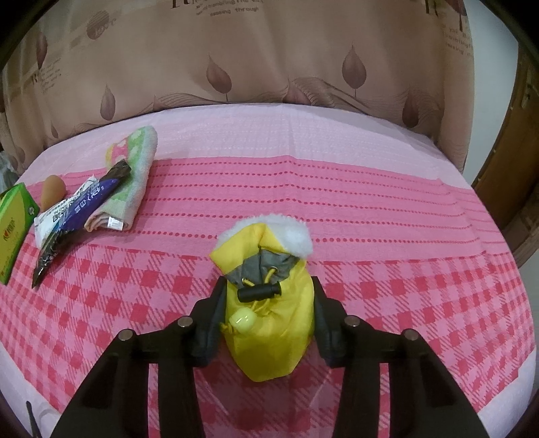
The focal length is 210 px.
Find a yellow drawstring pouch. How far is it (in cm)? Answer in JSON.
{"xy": [268, 333], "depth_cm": 8.3}
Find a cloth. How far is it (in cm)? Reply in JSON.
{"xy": [117, 213], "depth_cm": 13.1}
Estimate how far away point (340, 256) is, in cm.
14.2
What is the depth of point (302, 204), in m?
0.176
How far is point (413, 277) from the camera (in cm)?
12.9
